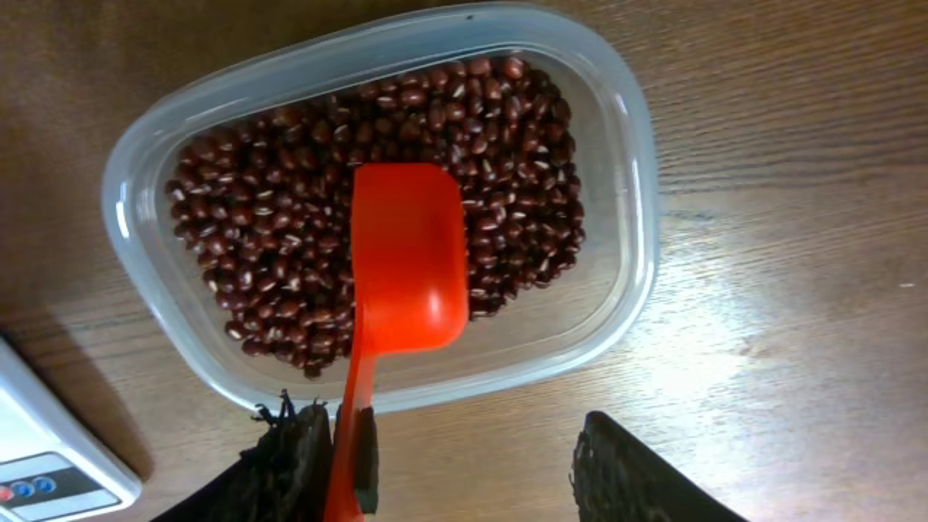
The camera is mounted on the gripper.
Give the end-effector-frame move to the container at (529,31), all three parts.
0.017 m right, 0.074 m up and 0.058 m forward, gripper frame.
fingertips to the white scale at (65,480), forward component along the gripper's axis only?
Approximately 0.115 m.
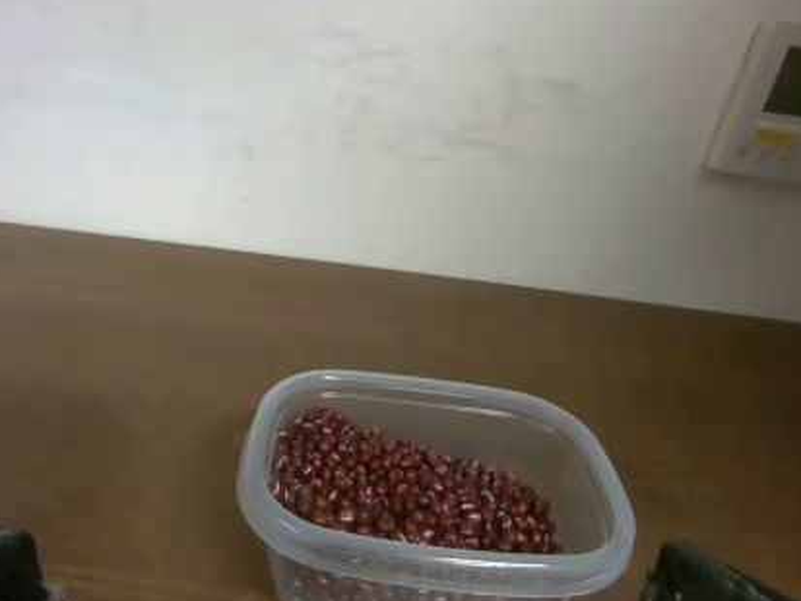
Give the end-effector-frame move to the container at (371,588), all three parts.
0.007 m right, 0.116 m down and 0.107 m forward, gripper frame.
